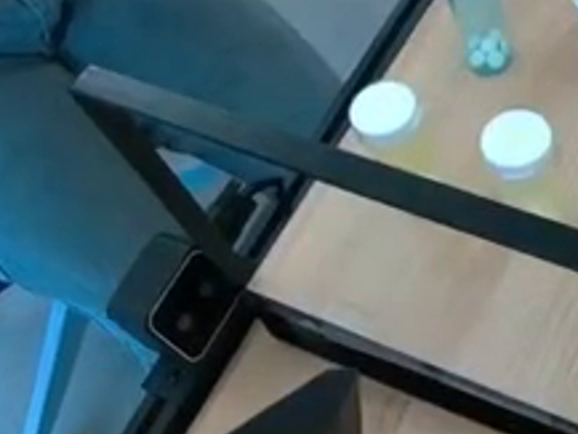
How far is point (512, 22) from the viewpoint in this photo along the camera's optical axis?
1.394 ft

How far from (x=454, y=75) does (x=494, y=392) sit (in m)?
0.17

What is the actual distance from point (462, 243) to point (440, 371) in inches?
2.32

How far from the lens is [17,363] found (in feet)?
4.91

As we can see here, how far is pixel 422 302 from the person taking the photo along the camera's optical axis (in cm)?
36.2

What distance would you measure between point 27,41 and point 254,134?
0.59 metres

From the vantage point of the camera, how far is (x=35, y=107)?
0.80 m

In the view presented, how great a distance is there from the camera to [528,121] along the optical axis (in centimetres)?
31.1

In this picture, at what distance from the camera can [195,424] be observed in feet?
1.42

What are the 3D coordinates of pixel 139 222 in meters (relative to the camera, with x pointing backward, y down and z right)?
(-0.810, 0.006, -0.123)

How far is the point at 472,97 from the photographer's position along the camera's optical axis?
16.12 inches

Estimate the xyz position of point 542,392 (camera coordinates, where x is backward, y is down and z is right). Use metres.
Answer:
(-0.319, 0.068, 0.097)

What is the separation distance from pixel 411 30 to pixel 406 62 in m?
0.06

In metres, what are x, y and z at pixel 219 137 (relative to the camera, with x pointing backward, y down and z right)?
(-0.261, -0.023, -0.018)

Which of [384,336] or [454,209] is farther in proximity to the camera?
[384,336]

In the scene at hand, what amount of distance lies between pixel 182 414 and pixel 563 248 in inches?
10.80

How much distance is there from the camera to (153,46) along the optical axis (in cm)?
83.9

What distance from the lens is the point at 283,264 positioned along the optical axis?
0.40 metres

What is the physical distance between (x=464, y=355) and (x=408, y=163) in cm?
8.3
